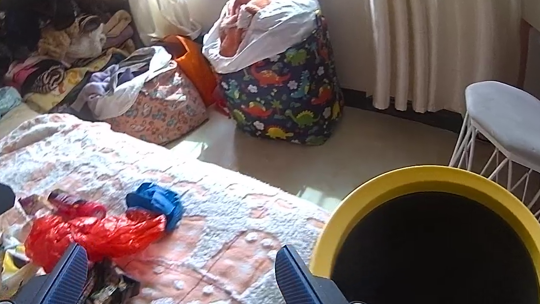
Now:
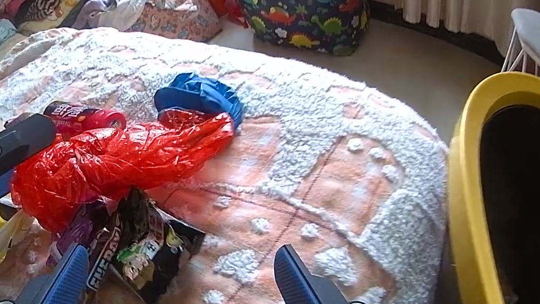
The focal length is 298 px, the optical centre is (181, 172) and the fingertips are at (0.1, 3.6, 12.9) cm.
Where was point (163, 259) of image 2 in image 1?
[115, 295]
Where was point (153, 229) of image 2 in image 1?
[113, 279]
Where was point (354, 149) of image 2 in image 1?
[249, 239]
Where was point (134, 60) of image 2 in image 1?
[116, 163]
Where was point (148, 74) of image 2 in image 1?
[125, 177]
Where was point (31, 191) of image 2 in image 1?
[41, 251]
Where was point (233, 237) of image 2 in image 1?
[161, 290]
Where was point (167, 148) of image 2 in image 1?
[125, 235]
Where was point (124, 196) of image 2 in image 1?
[99, 261]
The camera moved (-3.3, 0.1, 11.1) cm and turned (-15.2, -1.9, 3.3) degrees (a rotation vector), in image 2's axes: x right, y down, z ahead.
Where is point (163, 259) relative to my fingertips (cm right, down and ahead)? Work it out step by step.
In image 1: (115, 295)
Lens distortion: too large to triangulate
Estimated depth ≈ 13.5 cm
Right of the camera ≈ -0.9 cm
Down from the camera ≈ 4.1 cm
From the fingertips = (right, down, depth) − fingertips = (-0.9, 4.1, 13.5) − (0.1, 3.6, 12.9) = (-1.0, 0.5, 0.6) cm
Between the fingers? yes
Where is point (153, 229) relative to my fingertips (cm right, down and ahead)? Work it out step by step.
In image 1: (113, 279)
Lens distortion: too large to triangulate
Estimated depth ≈ 15.3 cm
Right of the camera = (x − centre x) × depth ÷ focal length = (153 − 181) × 15.3 ÷ 298 = -1.4 cm
Down from the camera = (y − centre y) × depth ÷ focal length = (229 − 172) × 15.3 ÷ 298 = 2.9 cm
From the fingertips = (right, down, depth) − fingertips = (-1.4, 2.9, 15.3) − (0.1, 3.6, 12.9) = (-1.5, -0.7, 2.4) cm
Between the fingers? no
